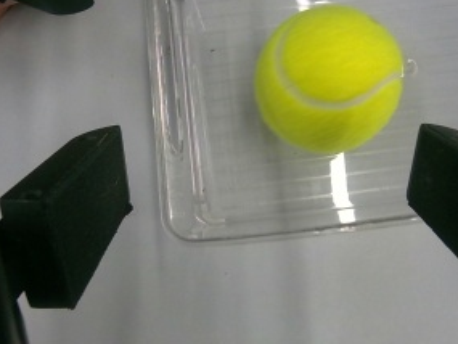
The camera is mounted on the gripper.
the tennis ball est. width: 6cm
